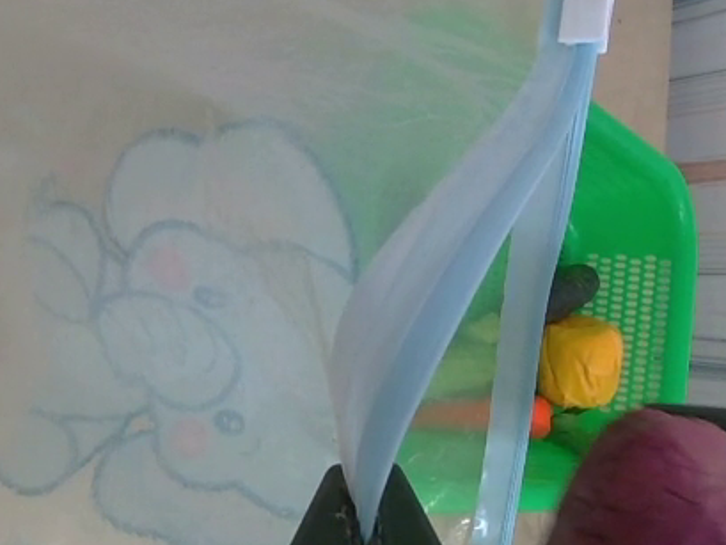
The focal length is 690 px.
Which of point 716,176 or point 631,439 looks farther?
point 716,176

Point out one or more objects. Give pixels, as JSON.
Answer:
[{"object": "zipper", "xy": [536, 281]}]

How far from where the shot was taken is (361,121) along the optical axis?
1.319ft

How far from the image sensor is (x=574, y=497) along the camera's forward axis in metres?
0.150

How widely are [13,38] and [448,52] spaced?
0.250 meters

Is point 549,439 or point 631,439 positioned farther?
point 549,439

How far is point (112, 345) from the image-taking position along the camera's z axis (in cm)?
33.5

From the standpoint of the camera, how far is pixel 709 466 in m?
0.135

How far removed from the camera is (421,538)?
2.97 inches

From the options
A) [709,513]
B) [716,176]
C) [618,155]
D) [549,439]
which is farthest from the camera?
[716,176]

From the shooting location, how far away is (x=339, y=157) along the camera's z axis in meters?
0.398

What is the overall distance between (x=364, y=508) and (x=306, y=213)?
31.5 centimetres

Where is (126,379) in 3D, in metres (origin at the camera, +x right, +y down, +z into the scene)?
(-0.116, 0.052, 0.339)

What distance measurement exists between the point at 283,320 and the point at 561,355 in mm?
255

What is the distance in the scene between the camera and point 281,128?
1.272 feet

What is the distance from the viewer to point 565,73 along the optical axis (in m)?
0.152

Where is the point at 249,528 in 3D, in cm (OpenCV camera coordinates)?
(-6.1, 13.8, 37.5)

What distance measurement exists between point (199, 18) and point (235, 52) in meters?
0.025
